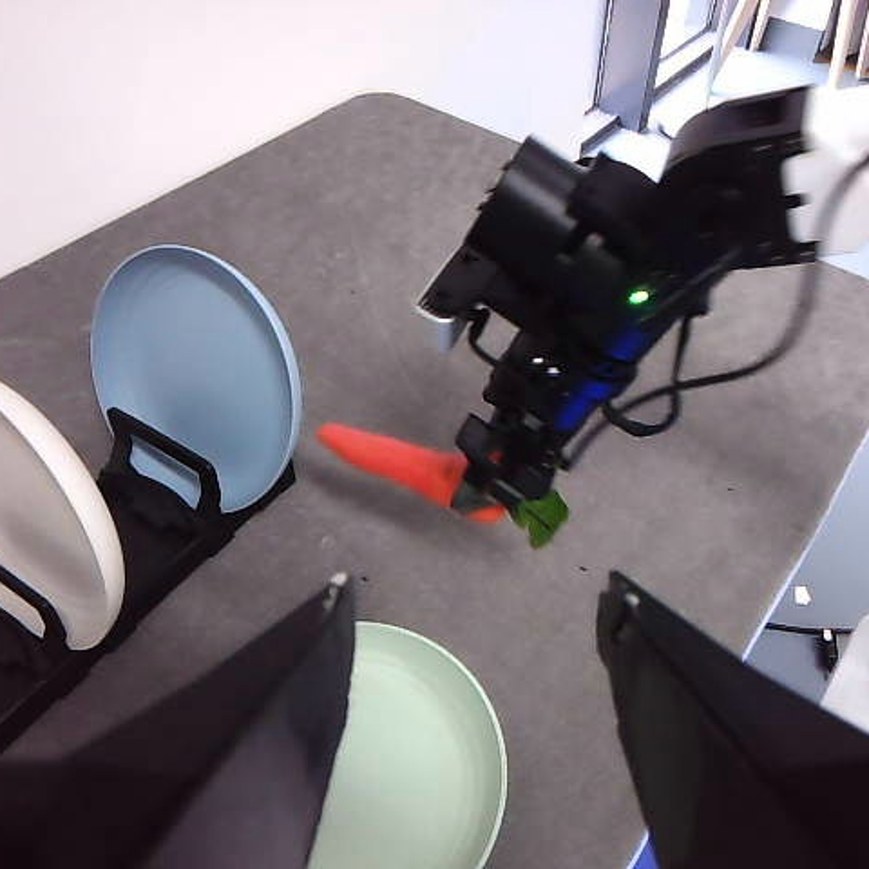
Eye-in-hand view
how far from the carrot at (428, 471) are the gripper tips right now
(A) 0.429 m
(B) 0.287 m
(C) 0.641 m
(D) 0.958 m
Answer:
A
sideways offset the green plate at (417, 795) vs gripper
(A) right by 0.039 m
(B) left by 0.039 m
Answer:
B
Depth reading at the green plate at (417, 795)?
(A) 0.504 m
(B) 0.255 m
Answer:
A
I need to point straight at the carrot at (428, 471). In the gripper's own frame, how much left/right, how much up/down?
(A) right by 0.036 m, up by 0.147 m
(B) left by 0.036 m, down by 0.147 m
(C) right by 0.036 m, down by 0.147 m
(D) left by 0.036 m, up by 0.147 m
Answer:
B
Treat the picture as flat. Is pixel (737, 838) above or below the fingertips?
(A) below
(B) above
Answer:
A
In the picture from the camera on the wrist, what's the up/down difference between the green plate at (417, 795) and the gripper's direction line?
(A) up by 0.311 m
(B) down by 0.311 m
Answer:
B
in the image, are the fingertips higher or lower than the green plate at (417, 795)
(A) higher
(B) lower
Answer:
A
